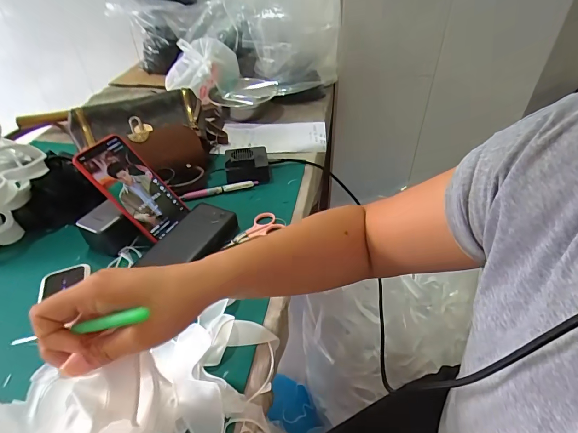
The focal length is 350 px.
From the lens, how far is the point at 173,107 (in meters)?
0.68

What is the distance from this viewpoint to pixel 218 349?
373 mm

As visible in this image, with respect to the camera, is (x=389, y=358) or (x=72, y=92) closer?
(x=389, y=358)

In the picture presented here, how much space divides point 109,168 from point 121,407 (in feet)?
1.08

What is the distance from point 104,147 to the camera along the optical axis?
0.49 metres

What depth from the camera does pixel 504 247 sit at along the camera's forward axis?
25.0 cm

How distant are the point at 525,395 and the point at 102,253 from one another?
0.50m

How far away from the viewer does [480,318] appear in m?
0.28

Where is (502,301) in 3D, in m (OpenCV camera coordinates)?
(0.159, 0.063, 0.259)

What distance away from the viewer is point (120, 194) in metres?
0.49

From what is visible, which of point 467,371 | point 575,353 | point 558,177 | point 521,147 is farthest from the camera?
point 467,371

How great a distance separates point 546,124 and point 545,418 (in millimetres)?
185

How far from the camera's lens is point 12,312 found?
1.476 ft

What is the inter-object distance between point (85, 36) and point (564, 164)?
1.52 metres

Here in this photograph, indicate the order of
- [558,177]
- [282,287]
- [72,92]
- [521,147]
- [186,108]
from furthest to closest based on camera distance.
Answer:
1. [72,92]
2. [186,108]
3. [282,287]
4. [521,147]
5. [558,177]

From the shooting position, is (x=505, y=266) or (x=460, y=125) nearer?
(x=505, y=266)

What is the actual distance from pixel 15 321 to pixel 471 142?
0.77m

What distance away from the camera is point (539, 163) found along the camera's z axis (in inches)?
8.98

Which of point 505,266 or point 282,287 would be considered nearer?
point 505,266

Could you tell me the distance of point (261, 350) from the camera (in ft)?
1.26

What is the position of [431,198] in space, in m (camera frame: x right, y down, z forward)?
(0.141, -0.018, 0.343)

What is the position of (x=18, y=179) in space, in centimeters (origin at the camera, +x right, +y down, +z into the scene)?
(-40.2, -5.5, 51.5)

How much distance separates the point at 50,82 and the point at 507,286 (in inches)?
74.76
